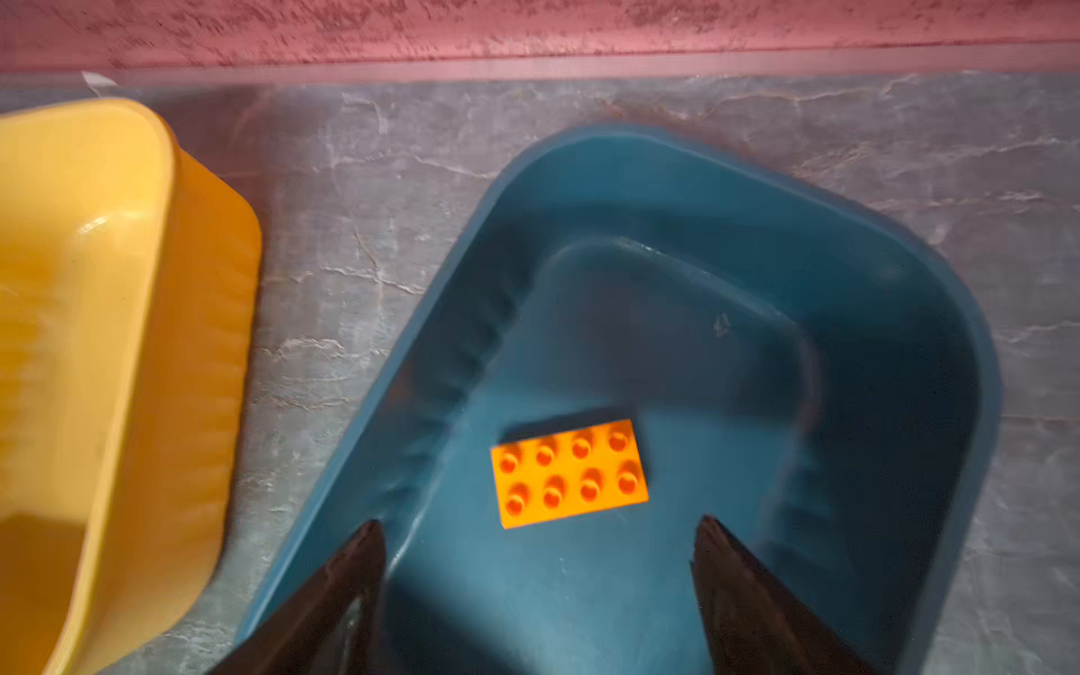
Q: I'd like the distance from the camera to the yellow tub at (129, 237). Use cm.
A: 23.8 cm
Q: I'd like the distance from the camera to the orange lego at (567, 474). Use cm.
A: 16.3 cm
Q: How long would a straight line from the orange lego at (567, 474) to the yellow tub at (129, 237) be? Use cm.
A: 30.1 cm
